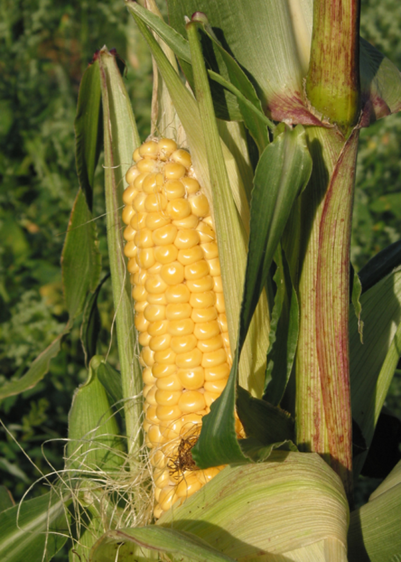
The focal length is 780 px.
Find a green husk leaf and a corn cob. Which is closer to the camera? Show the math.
Green husk leaf: pixel (114, 188), depth: about 40.0 cm
Corn cob: pixel (176, 312), depth: about 35.7 cm
Compare the depths: 35.7 < 40.0
Answer: corn cob
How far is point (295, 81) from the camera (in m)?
0.330
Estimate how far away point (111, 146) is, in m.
0.404
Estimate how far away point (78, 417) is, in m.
0.416
